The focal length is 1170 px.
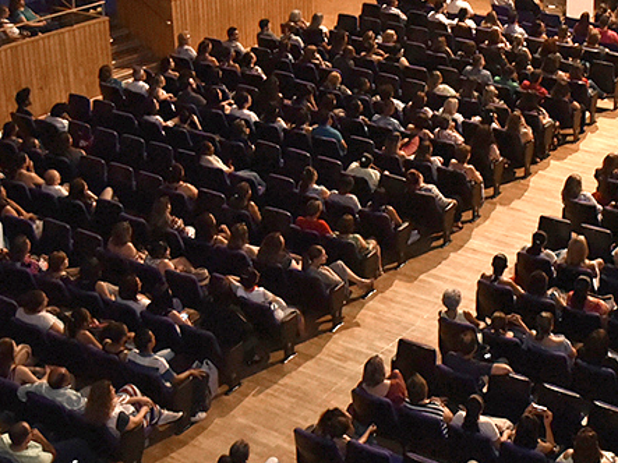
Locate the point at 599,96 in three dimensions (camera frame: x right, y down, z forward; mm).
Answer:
(3832, -1772, 15151)

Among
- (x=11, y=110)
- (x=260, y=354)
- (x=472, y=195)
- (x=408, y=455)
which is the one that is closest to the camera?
(x=408, y=455)

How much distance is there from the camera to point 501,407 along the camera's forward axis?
8.15m

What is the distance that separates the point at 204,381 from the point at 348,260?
2.08 meters

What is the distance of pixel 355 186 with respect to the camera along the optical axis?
38.0ft

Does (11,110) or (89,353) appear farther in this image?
(11,110)

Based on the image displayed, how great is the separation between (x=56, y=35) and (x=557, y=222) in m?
7.98

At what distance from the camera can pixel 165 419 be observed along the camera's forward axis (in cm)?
875

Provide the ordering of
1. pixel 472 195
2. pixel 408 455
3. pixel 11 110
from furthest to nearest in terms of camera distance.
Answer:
1. pixel 11 110
2. pixel 472 195
3. pixel 408 455

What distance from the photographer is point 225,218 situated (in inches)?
435

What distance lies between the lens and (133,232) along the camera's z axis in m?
10.7

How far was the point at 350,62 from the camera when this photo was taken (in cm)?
1475

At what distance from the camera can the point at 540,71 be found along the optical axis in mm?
14748

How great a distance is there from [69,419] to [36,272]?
1.98m

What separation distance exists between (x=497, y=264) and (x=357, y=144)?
3.11m

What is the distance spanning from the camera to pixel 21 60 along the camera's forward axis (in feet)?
50.0

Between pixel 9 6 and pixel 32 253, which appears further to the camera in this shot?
pixel 9 6

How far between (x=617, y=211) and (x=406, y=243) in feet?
6.82

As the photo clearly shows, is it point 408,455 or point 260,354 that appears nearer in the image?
point 408,455

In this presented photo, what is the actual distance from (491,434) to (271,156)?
5.29 meters

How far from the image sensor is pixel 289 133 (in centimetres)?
1251

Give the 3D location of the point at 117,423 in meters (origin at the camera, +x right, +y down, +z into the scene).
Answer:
(-1.29, 1.30, 8.37)

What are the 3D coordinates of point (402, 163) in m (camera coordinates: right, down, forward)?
(0.95, -0.69, 11.83)
